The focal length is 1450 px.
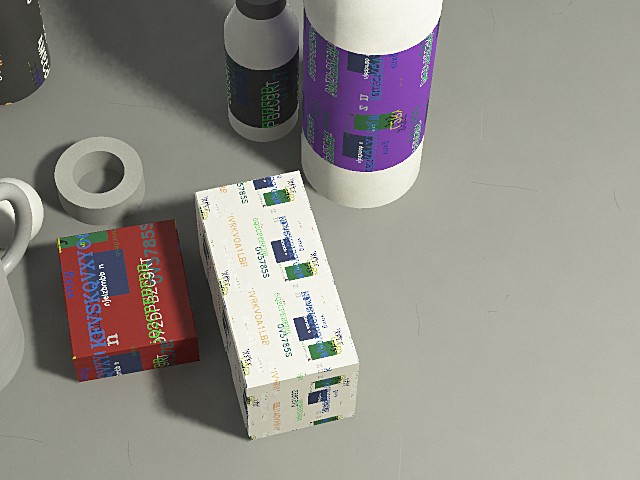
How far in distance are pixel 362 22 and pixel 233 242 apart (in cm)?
14.5

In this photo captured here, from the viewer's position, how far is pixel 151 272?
0.842 metres

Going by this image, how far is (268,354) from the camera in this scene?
0.774m

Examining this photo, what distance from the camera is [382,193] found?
0.895 meters

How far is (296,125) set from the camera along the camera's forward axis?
0.939 meters

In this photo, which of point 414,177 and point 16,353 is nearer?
point 16,353

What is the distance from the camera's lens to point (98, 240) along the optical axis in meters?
0.853

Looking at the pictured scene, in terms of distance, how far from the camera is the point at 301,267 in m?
0.803

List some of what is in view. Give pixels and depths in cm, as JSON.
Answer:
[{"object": "box", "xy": [127, 300], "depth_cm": 83.2}]

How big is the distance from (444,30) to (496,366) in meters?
0.255

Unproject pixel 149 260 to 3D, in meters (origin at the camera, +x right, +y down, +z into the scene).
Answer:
(-0.099, 0.012, 0.847)

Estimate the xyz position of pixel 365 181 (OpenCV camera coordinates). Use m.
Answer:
(0.028, -0.036, 0.881)

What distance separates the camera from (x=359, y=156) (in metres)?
0.859

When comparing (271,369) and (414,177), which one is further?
(414,177)

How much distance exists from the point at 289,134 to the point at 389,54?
0.553ft

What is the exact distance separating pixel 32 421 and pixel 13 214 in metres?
0.123

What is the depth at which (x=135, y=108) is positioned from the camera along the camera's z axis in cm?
94.3

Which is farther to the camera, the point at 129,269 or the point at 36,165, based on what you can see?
the point at 36,165
